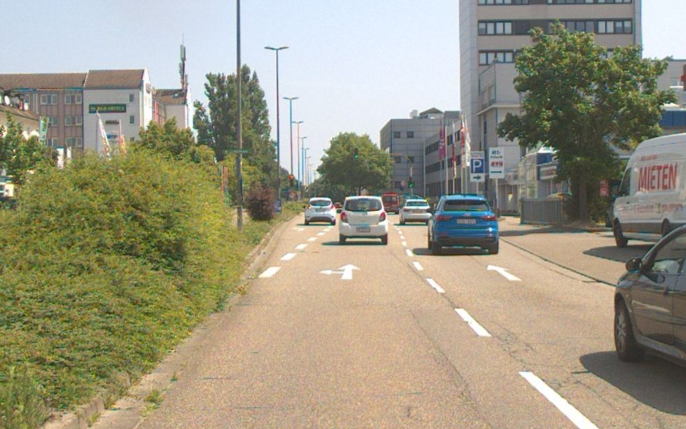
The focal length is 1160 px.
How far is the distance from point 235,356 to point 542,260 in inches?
718

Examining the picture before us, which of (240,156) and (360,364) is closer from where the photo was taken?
(360,364)

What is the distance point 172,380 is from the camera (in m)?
9.61

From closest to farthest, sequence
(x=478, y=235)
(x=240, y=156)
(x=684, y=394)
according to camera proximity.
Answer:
(x=684, y=394), (x=478, y=235), (x=240, y=156)

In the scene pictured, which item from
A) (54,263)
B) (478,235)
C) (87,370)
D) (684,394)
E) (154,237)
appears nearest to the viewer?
(87,370)

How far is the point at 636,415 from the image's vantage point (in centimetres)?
830

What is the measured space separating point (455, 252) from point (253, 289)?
43.9 feet

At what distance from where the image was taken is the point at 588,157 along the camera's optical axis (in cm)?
4683

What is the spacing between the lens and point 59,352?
8.14 meters

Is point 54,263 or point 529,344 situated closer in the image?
point 54,263

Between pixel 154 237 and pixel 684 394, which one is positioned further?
pixel 154 237

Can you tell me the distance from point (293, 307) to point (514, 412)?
26.0 ft

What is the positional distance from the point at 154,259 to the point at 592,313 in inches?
248

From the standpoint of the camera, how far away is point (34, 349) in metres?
7.76

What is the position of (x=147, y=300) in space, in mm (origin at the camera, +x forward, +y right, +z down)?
(10445, -1756, 740)

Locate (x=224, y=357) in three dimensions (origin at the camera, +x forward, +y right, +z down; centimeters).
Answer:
(1110, -113, 130)

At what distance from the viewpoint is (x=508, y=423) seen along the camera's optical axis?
7.97 m

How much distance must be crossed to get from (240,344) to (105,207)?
1.93 m

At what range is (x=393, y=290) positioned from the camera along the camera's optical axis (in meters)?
19.2

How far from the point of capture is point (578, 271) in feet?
80.0

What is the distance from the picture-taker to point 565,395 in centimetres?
908

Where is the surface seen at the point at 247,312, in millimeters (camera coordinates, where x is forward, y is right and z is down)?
(15495, -1280, 1243)

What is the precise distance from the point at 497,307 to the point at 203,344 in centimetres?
560
